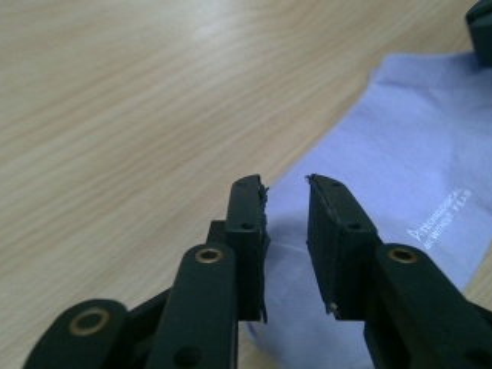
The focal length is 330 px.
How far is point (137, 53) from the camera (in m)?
0.196
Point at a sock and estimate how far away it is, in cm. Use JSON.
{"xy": [455, 132], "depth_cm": 16.2}
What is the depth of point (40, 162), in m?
0.158
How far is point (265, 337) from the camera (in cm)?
11.6
